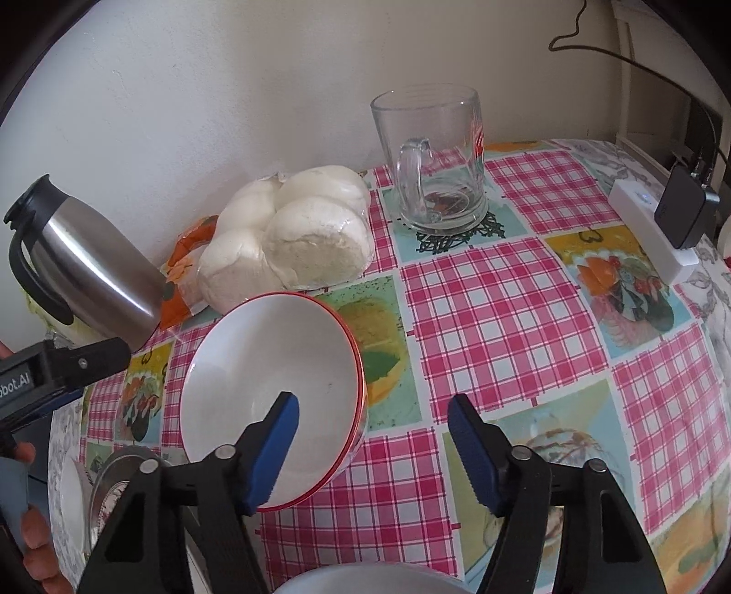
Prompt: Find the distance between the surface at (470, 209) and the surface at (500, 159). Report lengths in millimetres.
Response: 125 millimetres

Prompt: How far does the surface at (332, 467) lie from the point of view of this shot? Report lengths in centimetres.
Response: 9.8 centimetres

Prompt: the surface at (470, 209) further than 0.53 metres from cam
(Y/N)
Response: N

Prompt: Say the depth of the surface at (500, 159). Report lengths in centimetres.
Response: 26.1 centimetres

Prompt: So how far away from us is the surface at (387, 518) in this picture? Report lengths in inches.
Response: 5.2 inches

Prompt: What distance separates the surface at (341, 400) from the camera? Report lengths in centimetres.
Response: 16.6 centimetres

